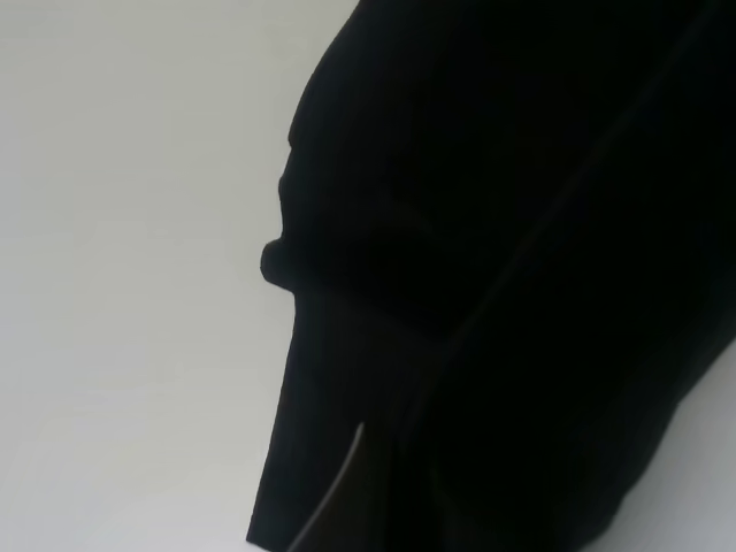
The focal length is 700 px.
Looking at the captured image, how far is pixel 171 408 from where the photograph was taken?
11.48 inches

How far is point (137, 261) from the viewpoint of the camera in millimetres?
297

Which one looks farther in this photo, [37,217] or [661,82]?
[37,217]

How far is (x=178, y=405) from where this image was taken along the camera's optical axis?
0.952ft

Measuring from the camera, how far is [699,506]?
0.215 metres

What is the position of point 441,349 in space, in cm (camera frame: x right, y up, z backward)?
(2.5, -2.6, -23.9)

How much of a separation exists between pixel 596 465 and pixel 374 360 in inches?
3.17

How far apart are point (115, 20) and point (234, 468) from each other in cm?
19.5

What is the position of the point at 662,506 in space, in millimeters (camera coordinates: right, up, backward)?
(92, -73, -219)

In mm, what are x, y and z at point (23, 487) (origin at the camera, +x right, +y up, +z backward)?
(-157, -98, -324)

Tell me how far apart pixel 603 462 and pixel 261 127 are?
17.2 centimetres

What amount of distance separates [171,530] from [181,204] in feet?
0.442

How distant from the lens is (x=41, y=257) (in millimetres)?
318

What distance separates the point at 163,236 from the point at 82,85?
0.079 meters

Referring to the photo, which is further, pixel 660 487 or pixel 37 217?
pixel 37 217

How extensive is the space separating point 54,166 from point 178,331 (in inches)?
3.86

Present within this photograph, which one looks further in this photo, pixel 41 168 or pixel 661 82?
pixel 41 168

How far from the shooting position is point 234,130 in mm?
278

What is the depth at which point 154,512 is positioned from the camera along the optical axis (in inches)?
11.62

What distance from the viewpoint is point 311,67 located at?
0.264 metres

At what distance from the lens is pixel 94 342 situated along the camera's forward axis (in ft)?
1.008
